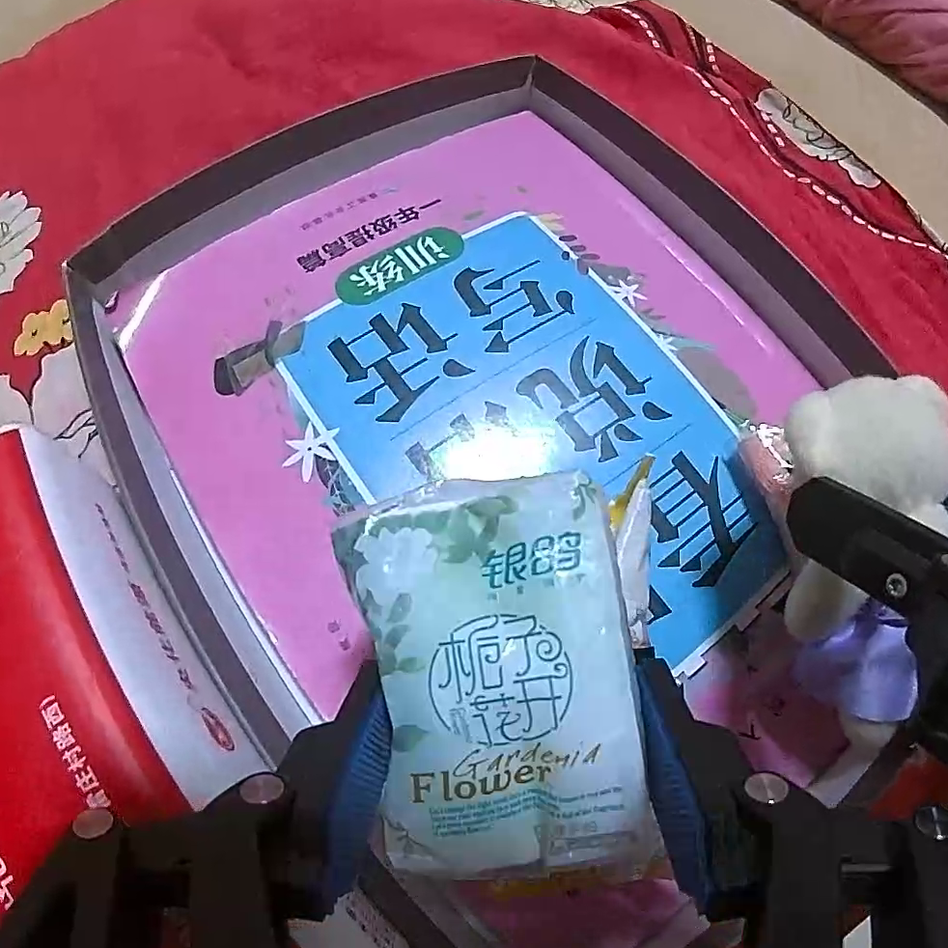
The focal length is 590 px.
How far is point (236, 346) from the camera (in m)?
0.182
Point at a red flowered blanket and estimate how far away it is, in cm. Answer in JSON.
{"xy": [254, 86], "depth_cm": 23.1}
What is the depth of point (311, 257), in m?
0.195
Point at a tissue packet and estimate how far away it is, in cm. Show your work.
Pixel: (504, 677)
Opposite edges: (387, 704), (632, 663)
Apparent size = √((632 - 387)² + (704 - 663)²) = 248 px
Real size ≈ 4.3 cm
Depth = focal length · real size / apparent size = 590 · 4.3 / 248 = 10.2 cm
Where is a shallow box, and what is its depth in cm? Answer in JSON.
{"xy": [86, 299], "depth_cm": 16.1}
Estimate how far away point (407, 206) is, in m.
0.207
